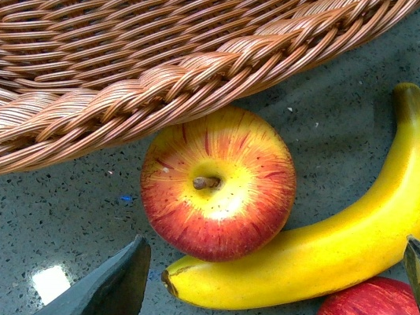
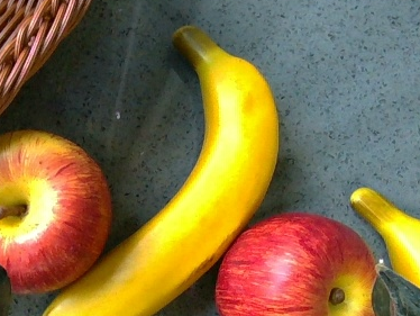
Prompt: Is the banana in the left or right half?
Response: left

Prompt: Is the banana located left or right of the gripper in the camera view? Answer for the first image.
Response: right

